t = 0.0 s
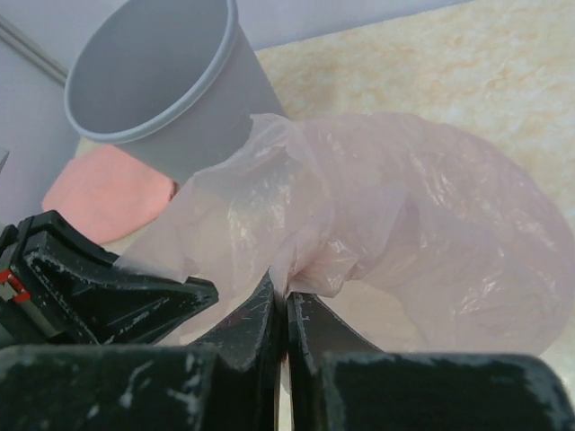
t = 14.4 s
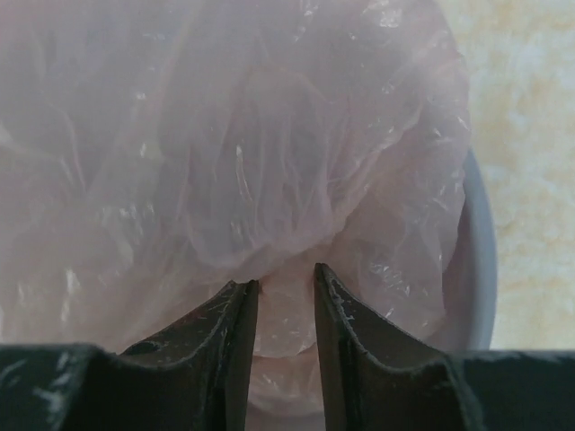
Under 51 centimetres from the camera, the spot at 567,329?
yes
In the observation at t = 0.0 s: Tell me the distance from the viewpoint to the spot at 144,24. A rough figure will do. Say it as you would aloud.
fifty-four centimetres
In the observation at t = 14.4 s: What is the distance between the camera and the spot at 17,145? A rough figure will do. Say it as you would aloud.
sixteen centimetres
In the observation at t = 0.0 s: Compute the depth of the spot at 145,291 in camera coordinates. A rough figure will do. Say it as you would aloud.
twenty-five centimetres
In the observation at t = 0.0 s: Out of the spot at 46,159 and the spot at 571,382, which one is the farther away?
the spot at 46,159
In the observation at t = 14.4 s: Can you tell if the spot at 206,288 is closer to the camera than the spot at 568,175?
yes
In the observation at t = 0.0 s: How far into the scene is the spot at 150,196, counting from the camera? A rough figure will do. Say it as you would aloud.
seventy-two centimetres
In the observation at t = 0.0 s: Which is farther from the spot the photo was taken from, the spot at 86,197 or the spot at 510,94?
the spot at 86,197
